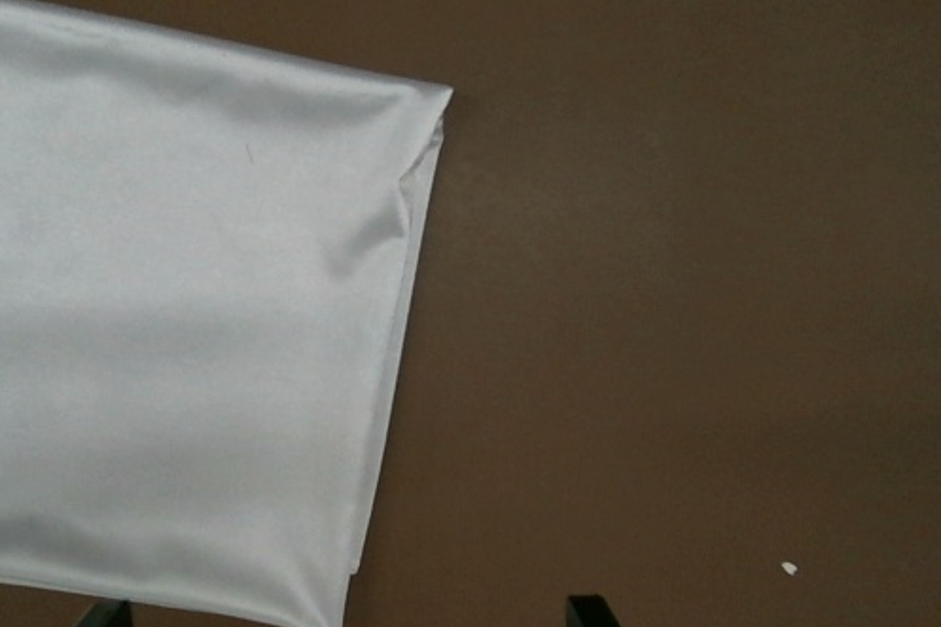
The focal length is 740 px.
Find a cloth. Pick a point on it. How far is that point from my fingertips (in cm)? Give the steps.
Where the fingertips would meet: pixel (352, 605), depth ≈ 16.4 cm
Cloth: pixel (103, 254), depth ≈ 43.9 cm
Forward = object depth − fingertip depth = 43.9 − 16.4 = 27.5 cm
Right of the fingertips ≈ -16.8 cm
Down from the fingertips ≈ -11.0 cm
Total distance = √(forward² + right² + down²) = √(27.5² + (-16.8)² + (-11.0)²) = 34.1 cm
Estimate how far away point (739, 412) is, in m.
0.480
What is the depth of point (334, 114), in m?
0.437
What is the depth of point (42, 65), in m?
0.426
